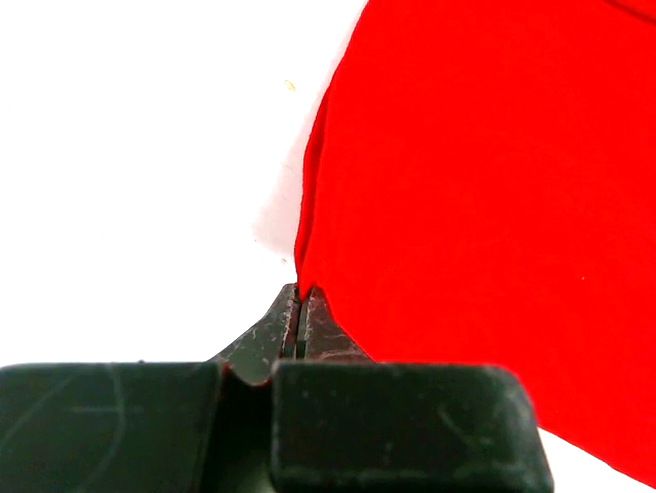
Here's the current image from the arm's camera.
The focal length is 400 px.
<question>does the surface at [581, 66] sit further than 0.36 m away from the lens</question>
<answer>no</answer>
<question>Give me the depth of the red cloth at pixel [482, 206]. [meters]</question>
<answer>Its depth is about 0.196 m.</answer>
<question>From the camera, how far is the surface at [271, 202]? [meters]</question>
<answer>Approximately 0.188 m.</answer>
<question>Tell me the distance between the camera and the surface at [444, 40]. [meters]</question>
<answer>0.173 m, roughly.</answer>
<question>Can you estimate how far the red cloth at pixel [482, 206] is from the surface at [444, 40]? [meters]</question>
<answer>About 0.077 m, straight-line.</answer>
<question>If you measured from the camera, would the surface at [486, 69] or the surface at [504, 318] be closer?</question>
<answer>The surface at [486, 69] is nearer.</answer>
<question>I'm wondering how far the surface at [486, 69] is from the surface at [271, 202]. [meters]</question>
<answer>Approximately 0.114 m.</answer>
